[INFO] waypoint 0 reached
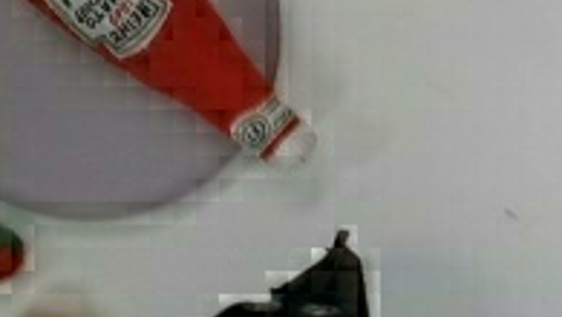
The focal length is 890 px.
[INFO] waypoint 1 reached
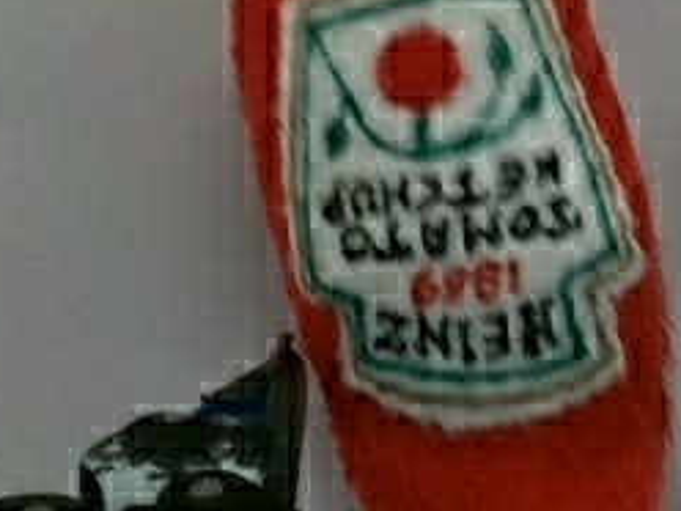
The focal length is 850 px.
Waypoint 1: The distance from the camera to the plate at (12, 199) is 19.9 centimetres.
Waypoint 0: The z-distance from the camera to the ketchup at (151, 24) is 52.3 centimetres.
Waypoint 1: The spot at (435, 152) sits 15.4 centimetres from the camera.
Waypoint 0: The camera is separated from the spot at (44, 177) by 57.7 centimetres.
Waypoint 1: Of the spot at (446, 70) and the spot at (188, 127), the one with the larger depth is the spot at (188, 127).
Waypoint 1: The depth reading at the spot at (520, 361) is 15.7 centimetres.
